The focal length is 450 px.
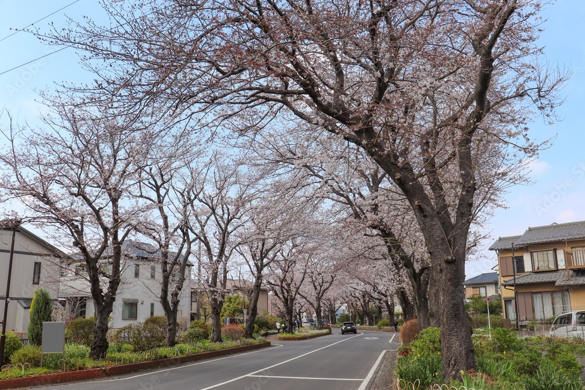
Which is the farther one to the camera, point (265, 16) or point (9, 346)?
point (9, 346)

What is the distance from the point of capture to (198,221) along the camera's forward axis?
23491 millimetres

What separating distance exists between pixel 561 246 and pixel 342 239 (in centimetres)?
2449

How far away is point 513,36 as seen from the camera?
29.6 feet

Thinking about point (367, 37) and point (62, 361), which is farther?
point (62, 361)

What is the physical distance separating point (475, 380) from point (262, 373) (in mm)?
8251

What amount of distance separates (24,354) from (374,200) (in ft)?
37.5

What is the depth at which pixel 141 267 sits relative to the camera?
122ft

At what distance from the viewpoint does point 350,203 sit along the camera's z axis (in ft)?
48.1

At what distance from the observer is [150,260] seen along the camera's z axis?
22.1 meters

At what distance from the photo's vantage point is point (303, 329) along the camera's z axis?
155 ft

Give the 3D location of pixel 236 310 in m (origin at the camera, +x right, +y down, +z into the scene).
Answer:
(-6.19, 12.73, 49.36)

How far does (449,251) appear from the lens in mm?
8500

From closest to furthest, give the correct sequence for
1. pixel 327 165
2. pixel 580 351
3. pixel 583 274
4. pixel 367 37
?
pixel 367 37 < pixel 327 165 < pixel 580 351 < pixel 583 274

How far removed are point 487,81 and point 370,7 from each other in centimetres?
262

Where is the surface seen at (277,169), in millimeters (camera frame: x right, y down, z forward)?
(-471, -804, 13908)

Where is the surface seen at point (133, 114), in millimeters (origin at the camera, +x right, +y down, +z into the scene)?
(-2533, -1281, 7139)

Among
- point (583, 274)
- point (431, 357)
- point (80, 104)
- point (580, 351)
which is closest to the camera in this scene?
point (80, 104)

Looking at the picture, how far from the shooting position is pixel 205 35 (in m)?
6.91

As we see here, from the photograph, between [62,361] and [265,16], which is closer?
[265,16]

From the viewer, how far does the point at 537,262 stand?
3496cm

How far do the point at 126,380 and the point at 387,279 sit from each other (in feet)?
76.5

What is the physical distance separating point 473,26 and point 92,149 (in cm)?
1246
